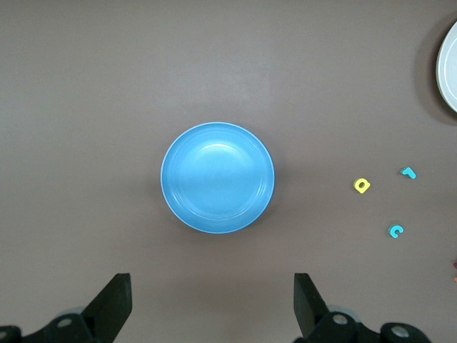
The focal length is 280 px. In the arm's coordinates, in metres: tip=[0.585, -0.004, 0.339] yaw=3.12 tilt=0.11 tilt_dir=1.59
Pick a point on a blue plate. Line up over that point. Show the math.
Blue plate: at (218, 171)
Spot straight below the gripper: (224, 171)
Error right in the picture ≈ -0.011 m
Error up in the picture ≈ 0.001 m
Picture right, in the arm's axes = (cos(yaw), sin(yaw)) = (cos(3.12), sin(3.12)) = (-1.000, 0.022)
Picture up, in the arm's axes = (-sin(yaw), cos(yaw)) = (-0.022, -1.000)
Move = error right × picture right + error up × picture up = -0.011 × (-1.000, 0.022) + 0.001 × (-0.022, -1.000) = (0.011, -0.001) m
New position = tip + move = (0.585, -0.004) + (0.011, -0.001) = (0.596, -0.005) m
Distance to move = √(0.011² + (-0.001)²) = 0.011 m
Lined up already (within 0.02 m)? 0.011 < 0.02, so yes
